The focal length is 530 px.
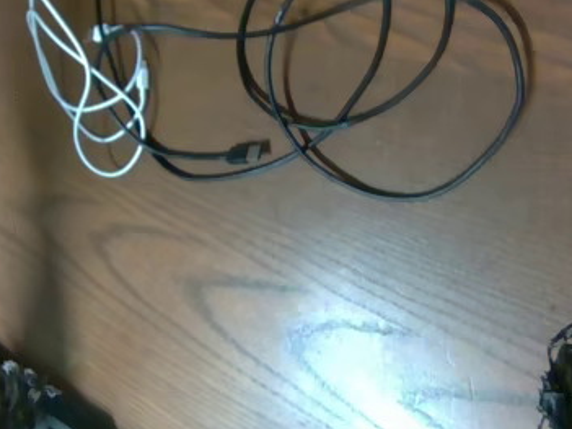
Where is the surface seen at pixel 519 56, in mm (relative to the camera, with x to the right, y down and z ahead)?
(145, -98, 332)

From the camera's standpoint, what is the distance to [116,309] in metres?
0.482

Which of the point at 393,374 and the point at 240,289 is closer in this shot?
the point at 393,374

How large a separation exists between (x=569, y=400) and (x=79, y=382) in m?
0.505

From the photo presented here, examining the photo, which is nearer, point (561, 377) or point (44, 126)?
point (561, 377)

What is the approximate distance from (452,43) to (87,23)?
0.325 meters

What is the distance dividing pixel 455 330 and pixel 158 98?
0.978ft

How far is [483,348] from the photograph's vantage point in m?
0.352

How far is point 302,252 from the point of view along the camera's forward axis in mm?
402

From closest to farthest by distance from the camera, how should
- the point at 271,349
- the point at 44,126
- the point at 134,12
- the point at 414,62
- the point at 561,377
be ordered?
the point at 561,377 < the point at 414,62 < the point at 271,349 < the point at 134,12 < the point at 44,126

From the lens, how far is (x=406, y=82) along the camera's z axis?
1.190ft

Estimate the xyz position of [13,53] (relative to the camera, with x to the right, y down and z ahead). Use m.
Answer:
(-0.275, -0.163, 0.519)

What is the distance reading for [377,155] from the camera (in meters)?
0.374

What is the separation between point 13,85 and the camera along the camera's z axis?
0.522m

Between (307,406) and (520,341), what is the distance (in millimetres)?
163

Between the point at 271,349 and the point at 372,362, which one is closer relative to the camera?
the point at 372,362

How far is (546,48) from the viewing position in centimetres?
32.7

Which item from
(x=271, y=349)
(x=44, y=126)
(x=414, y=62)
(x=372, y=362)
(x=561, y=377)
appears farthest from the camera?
(x=44, y=126)

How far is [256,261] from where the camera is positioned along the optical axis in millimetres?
419

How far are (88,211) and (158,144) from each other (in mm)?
102

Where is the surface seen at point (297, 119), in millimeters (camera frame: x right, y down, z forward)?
(8, -71, 397)

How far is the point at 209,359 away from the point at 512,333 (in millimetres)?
236

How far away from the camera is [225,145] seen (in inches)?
16.67
